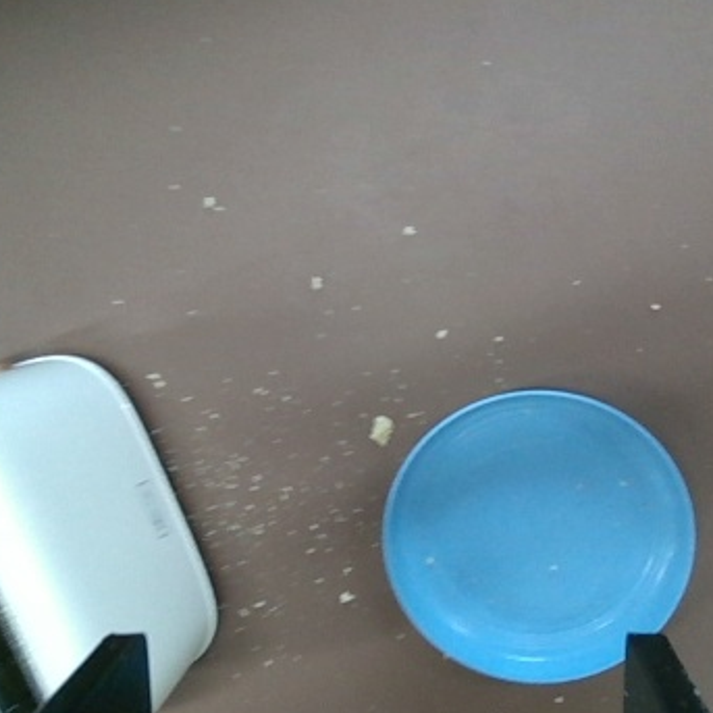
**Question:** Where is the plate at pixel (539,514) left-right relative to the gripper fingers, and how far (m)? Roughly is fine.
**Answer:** Measured sideways from the fingers, the position of the plate at pixel (539,514) is 0.07 m to the right.

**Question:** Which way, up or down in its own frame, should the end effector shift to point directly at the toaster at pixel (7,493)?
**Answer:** To aim directly at the toaster at pixel (7,493), the end effector must shift, in its own frame, down.

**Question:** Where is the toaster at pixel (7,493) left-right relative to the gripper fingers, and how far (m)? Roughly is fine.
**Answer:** Measured sideways from the fingers, the position of the toaster at pixel (7,493) is 0.21 m to the left.

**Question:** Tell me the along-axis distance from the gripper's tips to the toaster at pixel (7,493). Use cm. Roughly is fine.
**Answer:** The fingertips would draw even with the toaster at pixel (7,493) after a forward move of 23 cm.

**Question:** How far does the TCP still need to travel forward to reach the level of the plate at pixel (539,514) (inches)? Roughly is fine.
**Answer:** Looking down the gripper's axis, the fingertips are behind the plate at pixel (539,514) by 14 in.

